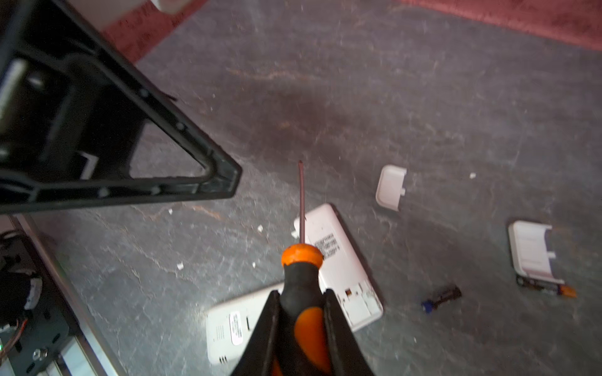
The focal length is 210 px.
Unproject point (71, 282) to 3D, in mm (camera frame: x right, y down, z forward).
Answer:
(-318, 132, 297)

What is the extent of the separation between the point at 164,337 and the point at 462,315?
1.104ft

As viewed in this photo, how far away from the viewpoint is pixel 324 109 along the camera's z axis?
35.0cm

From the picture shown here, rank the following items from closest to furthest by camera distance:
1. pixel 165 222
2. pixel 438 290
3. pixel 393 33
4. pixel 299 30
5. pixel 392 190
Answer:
pixel 438 290 → pixel 392 190 → pixel 165 222 → pixel 393 33 → pixel 299 30

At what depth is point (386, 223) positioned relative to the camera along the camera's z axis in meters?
0.27

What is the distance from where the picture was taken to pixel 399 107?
1.087 feet

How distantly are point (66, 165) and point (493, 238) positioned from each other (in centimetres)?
35.9

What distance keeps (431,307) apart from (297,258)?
21.1cm

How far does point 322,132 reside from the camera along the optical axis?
1.093ft

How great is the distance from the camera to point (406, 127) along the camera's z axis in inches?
12.42

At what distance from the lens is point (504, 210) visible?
0.25m

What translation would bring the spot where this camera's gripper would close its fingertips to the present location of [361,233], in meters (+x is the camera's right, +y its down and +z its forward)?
(0.082, 0.009, 0.173)

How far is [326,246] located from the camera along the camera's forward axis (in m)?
0.25

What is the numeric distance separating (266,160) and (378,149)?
0.17 meters

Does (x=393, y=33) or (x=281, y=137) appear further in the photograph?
(x=393, y=33)

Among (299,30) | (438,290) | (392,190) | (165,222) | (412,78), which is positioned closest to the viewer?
(438,290)

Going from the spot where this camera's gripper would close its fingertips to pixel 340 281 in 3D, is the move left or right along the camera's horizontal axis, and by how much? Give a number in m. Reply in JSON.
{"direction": "right", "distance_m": 0.049}

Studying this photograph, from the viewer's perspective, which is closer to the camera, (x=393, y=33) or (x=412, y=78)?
(x=412, y=78)

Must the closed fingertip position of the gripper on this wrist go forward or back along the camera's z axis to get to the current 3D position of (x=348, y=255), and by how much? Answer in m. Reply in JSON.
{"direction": "forward", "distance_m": 0.149}

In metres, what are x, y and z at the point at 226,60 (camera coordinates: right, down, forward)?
(-0.146, -0.235, 0.434)

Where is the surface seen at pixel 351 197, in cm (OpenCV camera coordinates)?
(7.4, 1.8, 28.7)

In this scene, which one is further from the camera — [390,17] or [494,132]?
[390,17]

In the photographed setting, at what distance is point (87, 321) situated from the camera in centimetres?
27.4

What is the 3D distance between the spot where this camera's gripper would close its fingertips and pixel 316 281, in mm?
16

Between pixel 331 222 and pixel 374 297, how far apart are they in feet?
0.29

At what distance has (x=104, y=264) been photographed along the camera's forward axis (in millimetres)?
300

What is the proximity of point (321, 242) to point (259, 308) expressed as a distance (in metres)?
0.10
